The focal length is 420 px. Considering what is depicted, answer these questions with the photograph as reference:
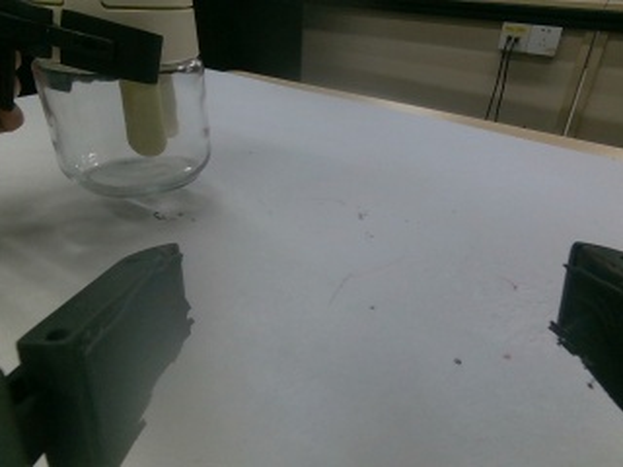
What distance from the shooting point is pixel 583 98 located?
1276 millimetres

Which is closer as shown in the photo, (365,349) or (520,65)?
(365,349)

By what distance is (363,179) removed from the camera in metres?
0.32

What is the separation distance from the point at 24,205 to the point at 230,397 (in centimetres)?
22.0

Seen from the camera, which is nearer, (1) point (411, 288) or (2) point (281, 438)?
(2) point (281, 438)

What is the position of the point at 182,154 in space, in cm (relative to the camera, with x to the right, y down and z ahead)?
(-7.3, -4.5, 24.6)

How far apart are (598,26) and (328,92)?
1059 millimetres

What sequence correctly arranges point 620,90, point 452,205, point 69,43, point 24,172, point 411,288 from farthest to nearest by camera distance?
point 620,90, point 24,172, point 452,205, point 411,288, point 69,43

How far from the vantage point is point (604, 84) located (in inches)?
48.54

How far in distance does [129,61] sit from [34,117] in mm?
327

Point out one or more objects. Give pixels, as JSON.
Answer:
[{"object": "glass jar", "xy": [127, 137]}]

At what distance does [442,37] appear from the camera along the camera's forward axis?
141.6cm

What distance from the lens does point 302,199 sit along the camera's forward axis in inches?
11.64

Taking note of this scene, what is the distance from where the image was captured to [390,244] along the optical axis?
249 millimetres

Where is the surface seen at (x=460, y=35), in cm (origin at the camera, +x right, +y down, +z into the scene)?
(50.0, -66.2, 138.5)

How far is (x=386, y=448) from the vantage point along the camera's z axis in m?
0.14

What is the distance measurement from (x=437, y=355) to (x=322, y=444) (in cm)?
6.3

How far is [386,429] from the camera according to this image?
0.15 metres
